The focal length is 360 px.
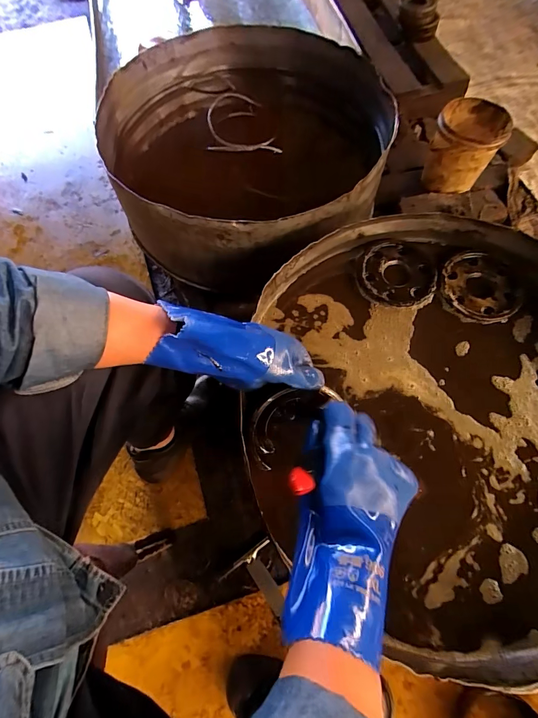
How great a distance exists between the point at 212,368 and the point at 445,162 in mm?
780

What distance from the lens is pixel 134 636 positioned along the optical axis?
0.620 metres

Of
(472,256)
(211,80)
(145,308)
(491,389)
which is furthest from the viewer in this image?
(211,80)

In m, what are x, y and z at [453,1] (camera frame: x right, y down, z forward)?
(0.568, -1.099, 1.113)

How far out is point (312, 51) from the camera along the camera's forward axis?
2.378ft

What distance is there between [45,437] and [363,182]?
0.559 m

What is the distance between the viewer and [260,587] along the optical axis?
0.648 metres

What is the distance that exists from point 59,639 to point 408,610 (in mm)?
348

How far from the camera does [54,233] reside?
3.272 feet

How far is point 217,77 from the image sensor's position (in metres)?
0.805

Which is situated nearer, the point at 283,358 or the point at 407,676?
the point at 283,358

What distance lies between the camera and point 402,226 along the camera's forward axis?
554 millimetres

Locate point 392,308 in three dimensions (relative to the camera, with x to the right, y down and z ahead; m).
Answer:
(0.184, -0.075, 0.541)

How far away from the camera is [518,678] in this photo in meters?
0.342

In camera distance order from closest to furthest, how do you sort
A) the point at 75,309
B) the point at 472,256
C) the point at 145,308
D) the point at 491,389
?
the point at 75,309, the point at 145,308, the point at 491,389, the point at 472,256

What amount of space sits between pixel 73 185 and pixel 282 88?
64.6cm

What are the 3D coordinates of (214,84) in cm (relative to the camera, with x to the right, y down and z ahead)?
(-12.1, -60.8, 80.2)

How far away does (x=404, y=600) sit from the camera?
405mm

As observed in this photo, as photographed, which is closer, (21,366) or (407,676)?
(21,366)

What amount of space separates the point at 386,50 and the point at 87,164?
93.6 cm

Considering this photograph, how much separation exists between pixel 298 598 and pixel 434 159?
3.047 feet

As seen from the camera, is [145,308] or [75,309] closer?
[75,309]

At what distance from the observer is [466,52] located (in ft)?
3.501
